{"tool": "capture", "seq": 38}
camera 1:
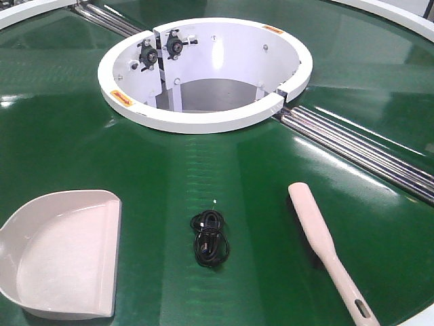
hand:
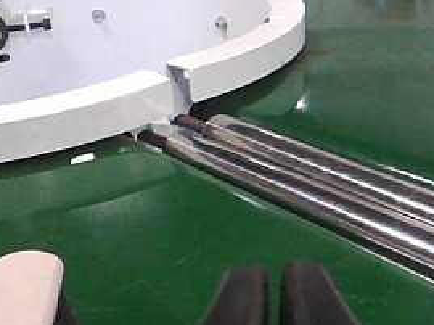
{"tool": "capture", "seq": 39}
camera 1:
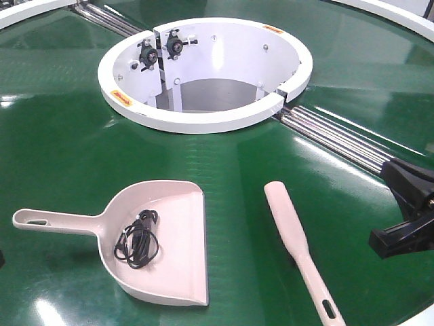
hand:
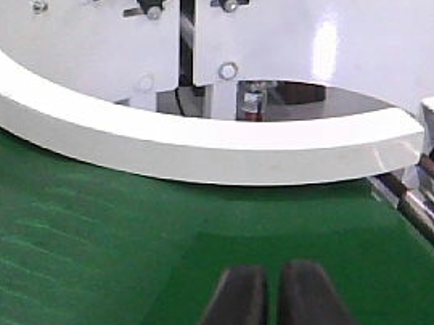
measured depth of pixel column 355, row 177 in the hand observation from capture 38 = 22 inches
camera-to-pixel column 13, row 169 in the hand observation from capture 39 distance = 23 inches
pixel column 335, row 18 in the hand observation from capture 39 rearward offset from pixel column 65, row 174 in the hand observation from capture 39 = 19 inches
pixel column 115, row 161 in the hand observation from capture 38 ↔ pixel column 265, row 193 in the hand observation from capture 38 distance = 5 inches
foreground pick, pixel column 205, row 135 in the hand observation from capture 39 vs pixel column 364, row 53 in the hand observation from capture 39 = Pixel column 205, row 135 in the hand observation from capture 39
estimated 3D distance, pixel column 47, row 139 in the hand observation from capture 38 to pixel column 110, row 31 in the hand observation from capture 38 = 22 inches
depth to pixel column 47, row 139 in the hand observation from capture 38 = 24 inches
